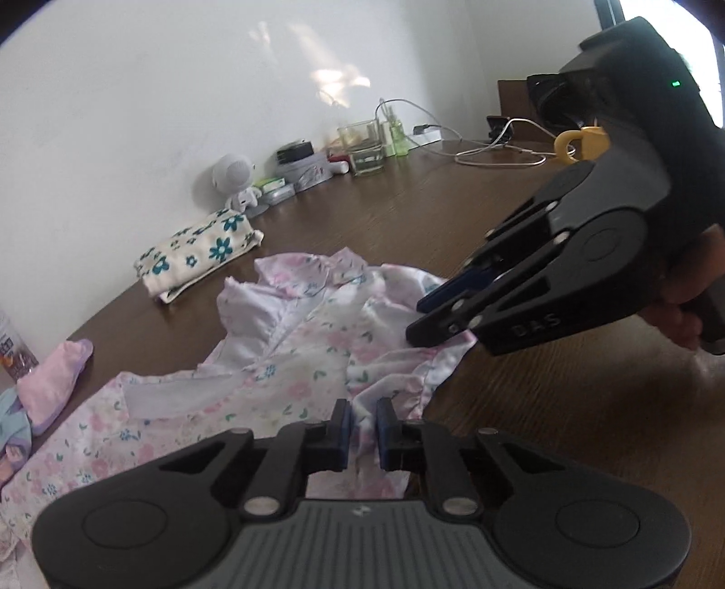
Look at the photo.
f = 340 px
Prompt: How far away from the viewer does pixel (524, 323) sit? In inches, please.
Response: 4.7in

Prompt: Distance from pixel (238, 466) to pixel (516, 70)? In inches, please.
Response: 63.1in

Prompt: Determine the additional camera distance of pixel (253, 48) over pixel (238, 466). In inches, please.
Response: 17.3in

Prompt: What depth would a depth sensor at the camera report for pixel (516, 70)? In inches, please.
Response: 39.3in

